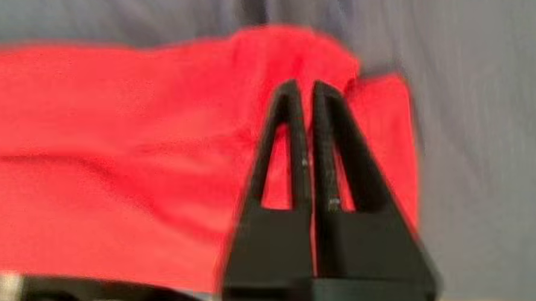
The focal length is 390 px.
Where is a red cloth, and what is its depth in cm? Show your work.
Pixel: (70, 147)
Edge pixels: (149, 50), (150, 282)
Apparent size = √((150 - 149)² + (282 - 50)²) = 232 px
Physical size ≈ 13.5 cm
Distance = focal length · physical size / apparent size = 390 · 13.5 / 232 = 22.7 cm
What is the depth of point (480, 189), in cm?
22.5
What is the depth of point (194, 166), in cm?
20.8
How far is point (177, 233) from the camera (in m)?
0.217
